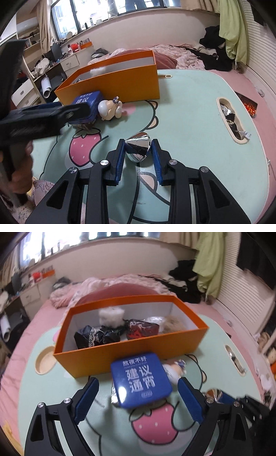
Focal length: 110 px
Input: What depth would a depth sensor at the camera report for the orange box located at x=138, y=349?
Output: 13.5cm
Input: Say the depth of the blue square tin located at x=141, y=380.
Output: 11.7cm
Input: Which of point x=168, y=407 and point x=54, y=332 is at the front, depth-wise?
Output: point x=168, y=407
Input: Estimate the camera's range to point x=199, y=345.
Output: 21.5cm
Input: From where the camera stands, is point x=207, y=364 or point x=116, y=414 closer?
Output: point x=116, y=414
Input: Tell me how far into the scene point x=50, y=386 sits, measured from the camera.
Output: 13.6cm
